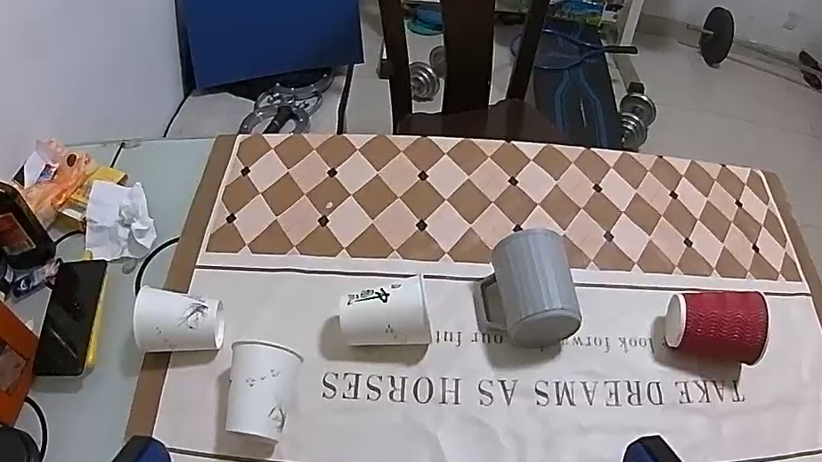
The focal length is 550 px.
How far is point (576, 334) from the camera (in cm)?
58.2
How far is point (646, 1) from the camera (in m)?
2.110
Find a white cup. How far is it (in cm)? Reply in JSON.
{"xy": [263, 368], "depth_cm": 49.4}
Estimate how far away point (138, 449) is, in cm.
10.6
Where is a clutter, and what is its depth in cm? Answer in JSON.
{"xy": [119, 224], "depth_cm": 65.5}
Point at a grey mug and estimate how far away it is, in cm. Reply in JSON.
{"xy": [530, 296], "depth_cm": 52.6}
